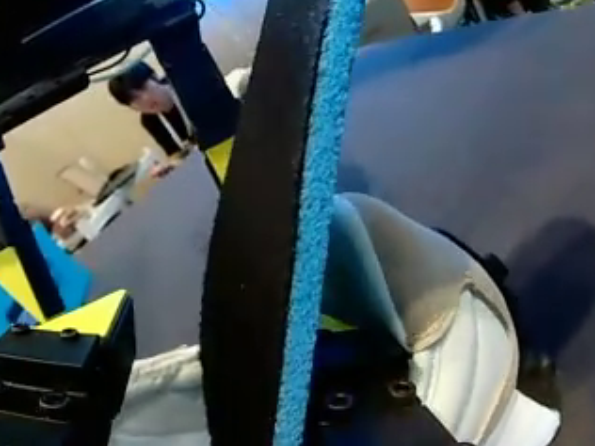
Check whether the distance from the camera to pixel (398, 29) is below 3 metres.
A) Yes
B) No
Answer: A
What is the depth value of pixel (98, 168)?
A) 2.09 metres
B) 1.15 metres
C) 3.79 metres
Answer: A
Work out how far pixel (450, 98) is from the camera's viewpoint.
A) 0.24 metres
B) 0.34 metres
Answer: B
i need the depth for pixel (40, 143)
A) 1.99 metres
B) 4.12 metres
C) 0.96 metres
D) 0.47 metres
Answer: A
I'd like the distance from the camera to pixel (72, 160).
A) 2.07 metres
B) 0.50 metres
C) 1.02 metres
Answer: A
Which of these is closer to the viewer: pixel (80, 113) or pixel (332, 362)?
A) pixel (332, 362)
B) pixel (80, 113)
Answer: A
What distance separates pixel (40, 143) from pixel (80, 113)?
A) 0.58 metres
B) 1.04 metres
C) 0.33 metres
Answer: C
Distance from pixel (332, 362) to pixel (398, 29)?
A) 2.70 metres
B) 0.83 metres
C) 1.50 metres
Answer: C
